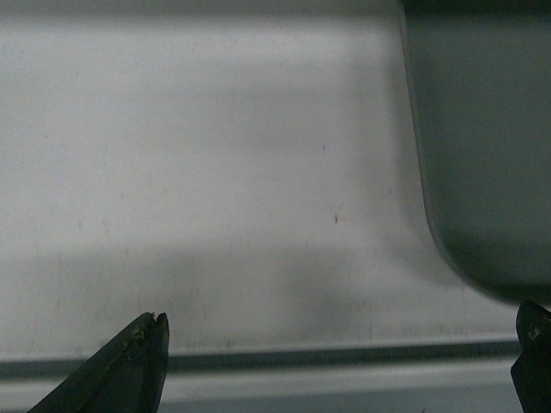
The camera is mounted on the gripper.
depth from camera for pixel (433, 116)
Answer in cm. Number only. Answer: 15.9
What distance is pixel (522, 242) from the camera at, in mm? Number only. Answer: 143
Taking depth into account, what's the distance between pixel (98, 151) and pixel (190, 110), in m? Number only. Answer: 0.037
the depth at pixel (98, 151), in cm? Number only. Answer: 16.3
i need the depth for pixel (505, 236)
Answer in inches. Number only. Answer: 5.6
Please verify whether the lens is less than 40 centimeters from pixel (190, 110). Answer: Yes.
